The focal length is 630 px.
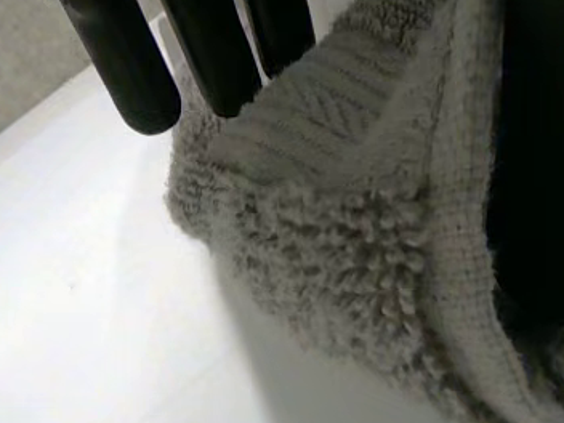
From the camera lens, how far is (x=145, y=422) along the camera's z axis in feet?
0.685

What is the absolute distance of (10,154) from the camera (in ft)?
1.832

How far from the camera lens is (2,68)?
24.71 inches

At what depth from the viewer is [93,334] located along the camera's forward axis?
0.261 metres

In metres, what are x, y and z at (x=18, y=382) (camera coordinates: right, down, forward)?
(-0.103, 0.067, 0.265)

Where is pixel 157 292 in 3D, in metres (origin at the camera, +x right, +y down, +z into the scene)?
(-0.049, 0.032, 0.261)

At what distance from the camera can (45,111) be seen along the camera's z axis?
0.608 m

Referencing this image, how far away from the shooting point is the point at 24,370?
269 millimetres

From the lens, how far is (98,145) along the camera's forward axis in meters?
0.448

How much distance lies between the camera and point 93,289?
290 millimetres

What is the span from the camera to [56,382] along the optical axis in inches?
9.85
